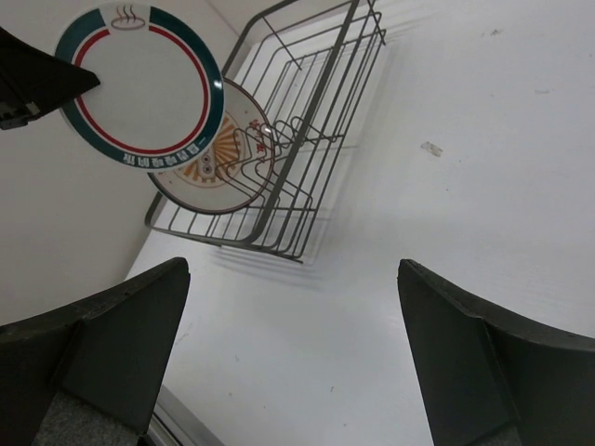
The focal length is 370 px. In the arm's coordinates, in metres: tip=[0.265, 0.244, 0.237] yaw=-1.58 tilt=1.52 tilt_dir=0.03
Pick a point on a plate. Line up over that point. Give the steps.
Plate: at (153, 113)
Going straight down, the gripper lands at: (466, 373)
Offset right in the image ≈ -0.207 m
Offset up in the image ≈ 0.261 m
Image right, in the arm's axes = (cos(yaw), sin(yaw)) = (cos(-1.58), sin(-1.58)) = (-0.009, -1.000)
Image up, in the arm's axes = (-sin(yaw), cos(yaw)) = (1.000, -0.009)
Move = offset right · image right + offset up · image up = -0.207 · (-0.009, -1.000) + 0.261 · (1.000, -0.009) = (0.263, 0.205) m
Target = tip + move = (0.265, 0.244) + (0.263, 0.205) = (0.528, 0.449) m
Distance to move = √(0.263² + 0.205²) = 0.333 m
Lined up to begin with (within 0.02 m)? 0.333 ≥ 0.02, so no
